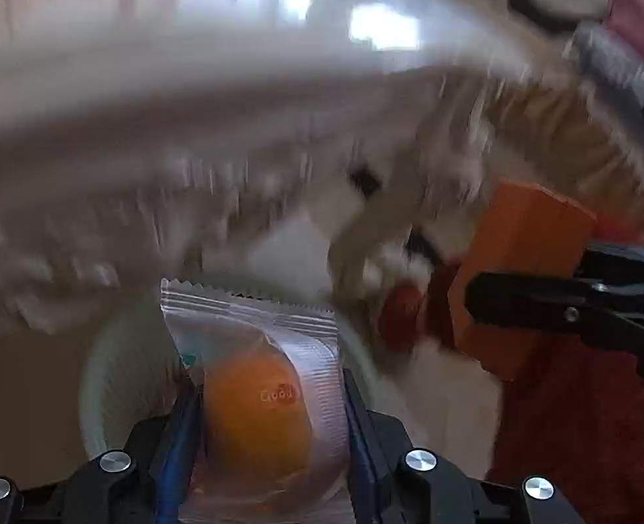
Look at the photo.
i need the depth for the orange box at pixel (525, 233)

Around 0.121 m

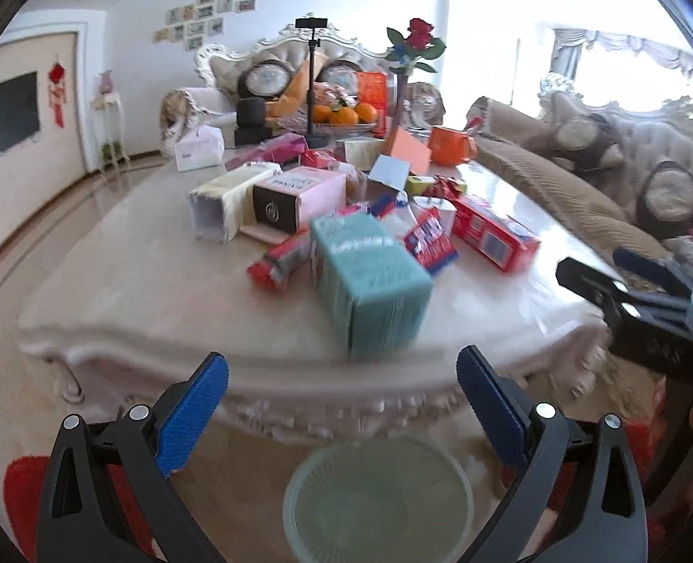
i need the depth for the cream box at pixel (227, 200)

Around 0.235 m

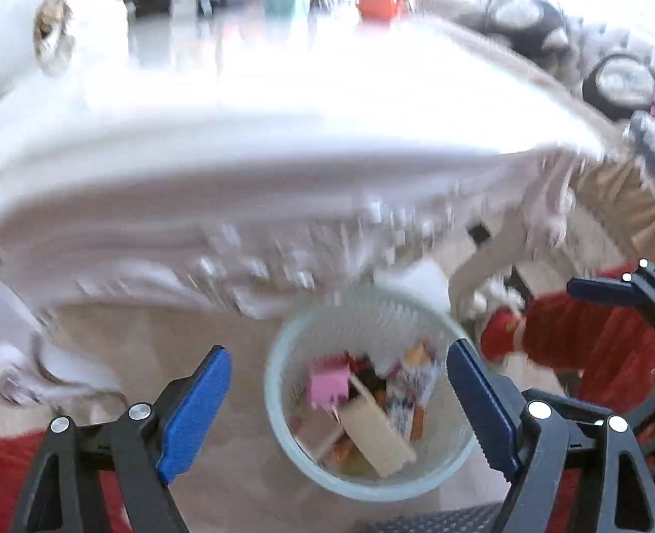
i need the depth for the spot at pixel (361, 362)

Around 0.440 m

